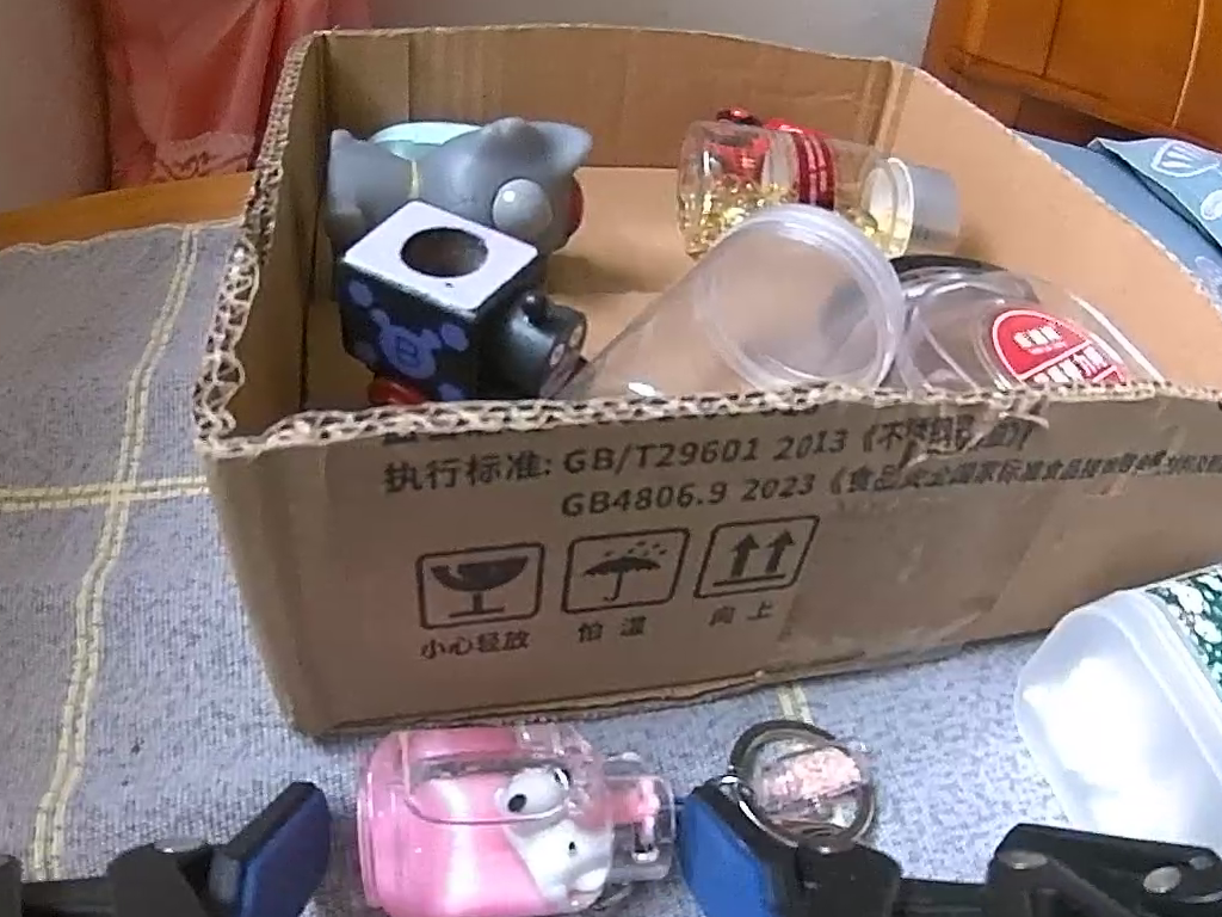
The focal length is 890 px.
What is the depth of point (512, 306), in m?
0.170
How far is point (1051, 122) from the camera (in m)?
0.820
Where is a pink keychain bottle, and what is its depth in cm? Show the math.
Position in the image: (473, 822)
Edge pixels: (358, 831), (673, 811)
Apparent size = √((673 - 358)² + (831 - 811)²) = 316 px
Real size ≈ 4.9 cm
Distance from the camera = focal length · real size / apparent size = 890 · 4.9 / 316 = 13.8 cm
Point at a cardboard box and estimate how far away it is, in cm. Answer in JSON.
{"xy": [440, 558], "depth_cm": 13.7}
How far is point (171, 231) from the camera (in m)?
0.304
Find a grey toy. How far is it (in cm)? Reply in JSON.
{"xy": [506, 174], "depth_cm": 21.4}
